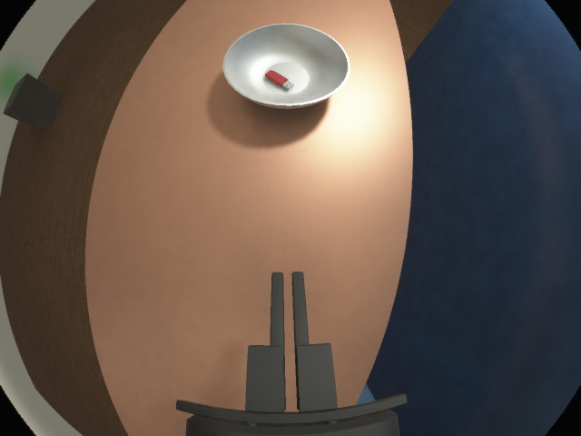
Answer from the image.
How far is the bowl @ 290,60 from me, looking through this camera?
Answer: It's 26.3 cm away.
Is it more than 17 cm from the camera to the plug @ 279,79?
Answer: Yes
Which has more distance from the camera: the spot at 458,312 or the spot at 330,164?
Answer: The spot at 458,312.
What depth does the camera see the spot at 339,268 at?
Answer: It's roughly 25.7 cm from the lens.
